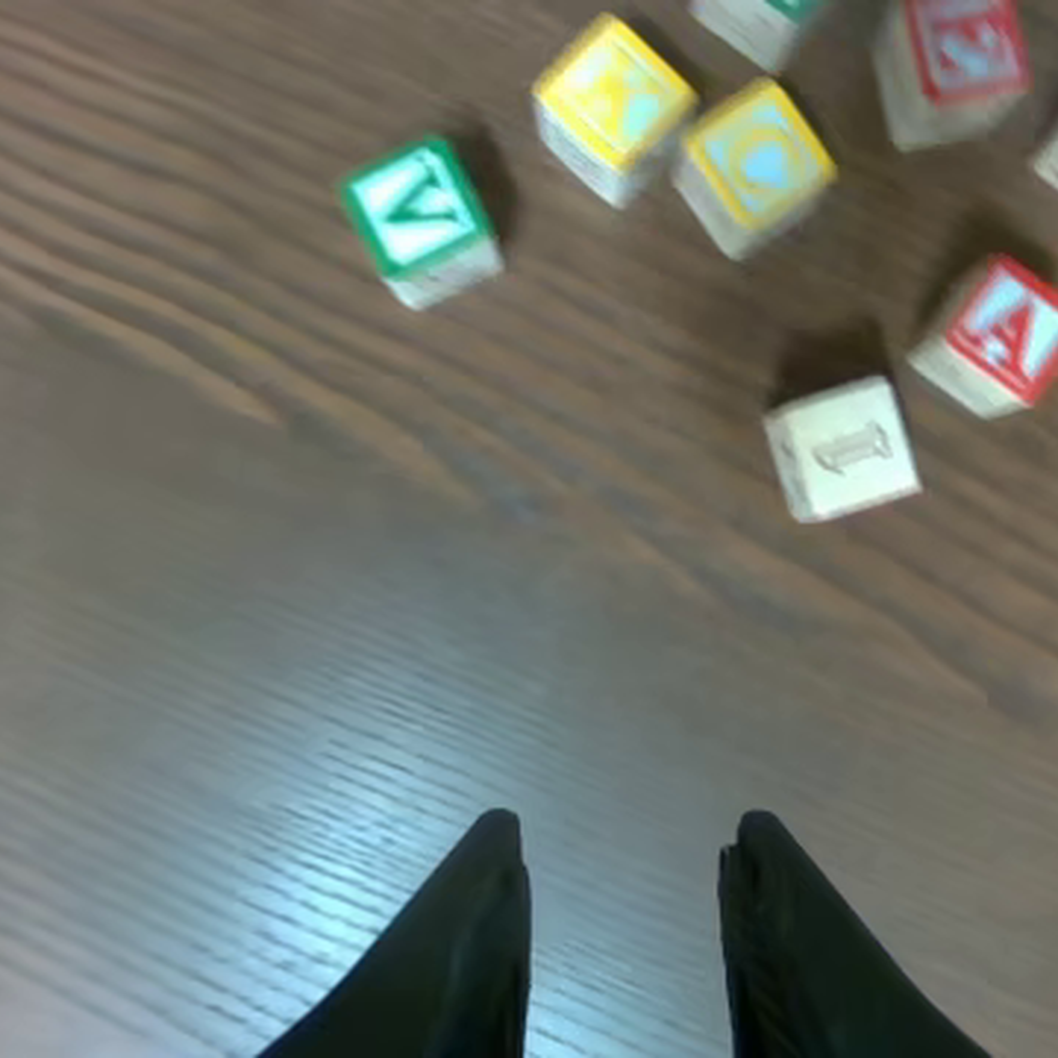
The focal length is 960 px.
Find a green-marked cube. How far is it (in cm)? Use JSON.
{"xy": [412, 201], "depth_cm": 24.6}
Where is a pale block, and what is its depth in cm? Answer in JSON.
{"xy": [836, 430], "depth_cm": 24.9}
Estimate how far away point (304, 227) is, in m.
0.276
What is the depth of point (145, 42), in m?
0.275
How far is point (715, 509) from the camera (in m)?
0.279
